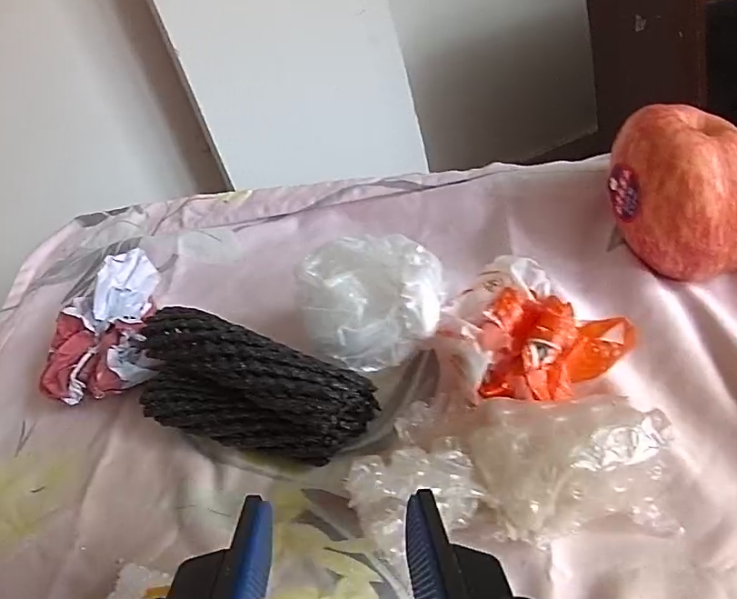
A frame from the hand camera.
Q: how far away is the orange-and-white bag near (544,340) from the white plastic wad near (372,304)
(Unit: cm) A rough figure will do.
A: 6 cm or so.
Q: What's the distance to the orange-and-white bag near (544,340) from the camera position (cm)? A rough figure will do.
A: Around 18 cm.
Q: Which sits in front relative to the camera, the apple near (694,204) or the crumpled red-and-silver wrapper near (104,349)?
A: Pretty sure it's the apple.
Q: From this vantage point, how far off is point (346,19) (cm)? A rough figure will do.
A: Around 64 cm.
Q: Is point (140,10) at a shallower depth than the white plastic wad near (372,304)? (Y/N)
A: N.
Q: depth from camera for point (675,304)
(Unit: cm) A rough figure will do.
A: I'd say 22 cm.
